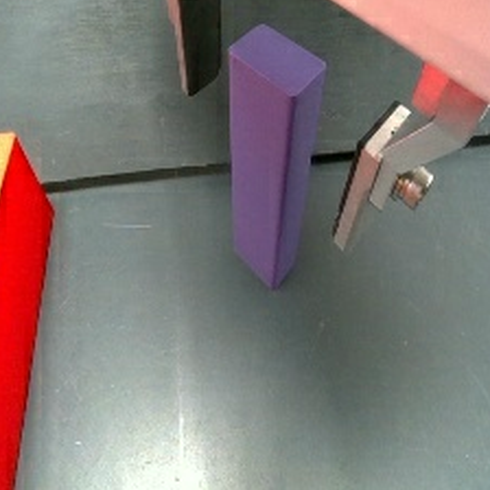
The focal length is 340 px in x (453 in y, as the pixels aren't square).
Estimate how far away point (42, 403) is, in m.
0.164
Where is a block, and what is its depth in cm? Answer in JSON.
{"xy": [276, 84], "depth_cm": 11.8}
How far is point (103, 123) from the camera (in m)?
0.218
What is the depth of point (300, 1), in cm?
21.9
